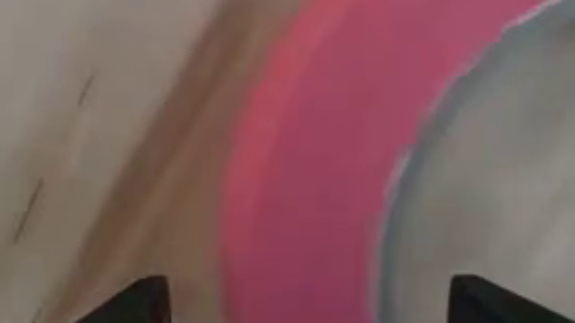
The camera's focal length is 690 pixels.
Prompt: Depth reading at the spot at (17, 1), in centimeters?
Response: 9.7 cm

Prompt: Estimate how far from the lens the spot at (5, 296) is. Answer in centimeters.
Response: 10.3 cm

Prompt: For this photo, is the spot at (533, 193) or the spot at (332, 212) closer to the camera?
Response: the spot at (332, 212)

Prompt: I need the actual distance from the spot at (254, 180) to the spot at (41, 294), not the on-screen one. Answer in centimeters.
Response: 4.3 cm

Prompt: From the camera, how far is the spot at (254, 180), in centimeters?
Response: 8.7 cm

